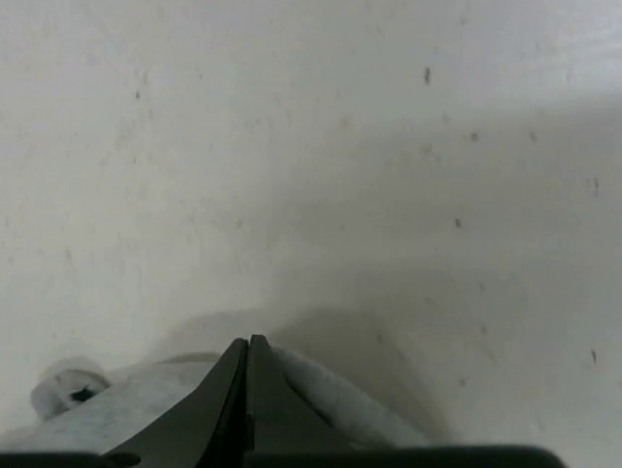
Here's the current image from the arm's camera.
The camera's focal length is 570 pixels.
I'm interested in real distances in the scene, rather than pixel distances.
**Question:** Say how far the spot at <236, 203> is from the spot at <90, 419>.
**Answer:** 0.121 m.

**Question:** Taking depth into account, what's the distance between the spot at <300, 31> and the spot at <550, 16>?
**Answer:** 0.066 m.

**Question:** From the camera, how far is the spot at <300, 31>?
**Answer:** 0.170 m.

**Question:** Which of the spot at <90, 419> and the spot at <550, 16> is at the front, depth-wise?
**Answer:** The spot at <550, 16>.

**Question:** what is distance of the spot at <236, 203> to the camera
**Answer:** 0.192 m.

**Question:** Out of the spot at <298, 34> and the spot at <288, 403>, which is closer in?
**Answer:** The spot at <288, 403>.

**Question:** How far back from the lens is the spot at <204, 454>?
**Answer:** 0.074 m.

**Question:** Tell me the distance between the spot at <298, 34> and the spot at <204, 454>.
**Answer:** 0.131 m.

